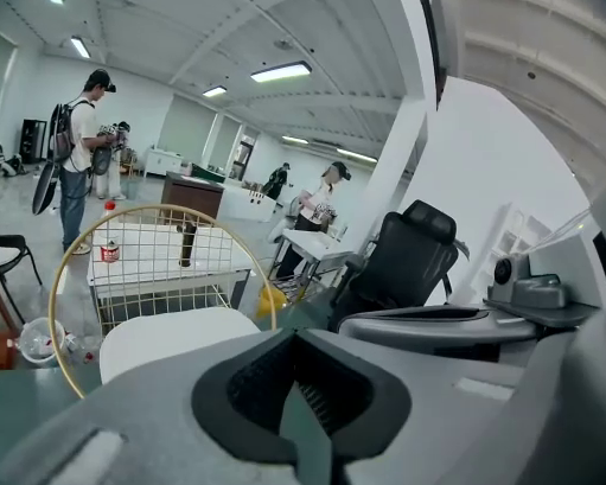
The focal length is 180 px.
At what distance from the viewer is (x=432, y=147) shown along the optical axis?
213.2 centimetres

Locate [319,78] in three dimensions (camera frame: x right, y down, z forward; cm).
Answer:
(29.5, -252.7, 221.4)

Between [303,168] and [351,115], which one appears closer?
[351,115]

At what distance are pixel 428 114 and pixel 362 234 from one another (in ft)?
5.63

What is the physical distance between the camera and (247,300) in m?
1.71

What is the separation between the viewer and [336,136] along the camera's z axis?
421.9cm

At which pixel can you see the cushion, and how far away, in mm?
(166, 336), 343 mm

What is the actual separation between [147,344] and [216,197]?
2463 millimetres

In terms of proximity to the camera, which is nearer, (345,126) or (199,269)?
(199,269)

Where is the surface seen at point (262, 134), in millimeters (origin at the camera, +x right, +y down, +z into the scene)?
(-1141, -3164, 4706)

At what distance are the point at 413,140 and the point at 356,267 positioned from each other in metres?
1.67

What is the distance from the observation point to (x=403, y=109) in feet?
5.08

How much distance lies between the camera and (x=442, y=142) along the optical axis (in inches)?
79.94

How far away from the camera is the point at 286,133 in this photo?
4885 millimetres

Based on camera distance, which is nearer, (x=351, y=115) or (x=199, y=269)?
(x=199, y=269)

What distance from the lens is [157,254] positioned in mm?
580

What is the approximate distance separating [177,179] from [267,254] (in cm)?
172.8

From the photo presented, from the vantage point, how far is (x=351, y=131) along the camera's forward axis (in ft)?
12.29
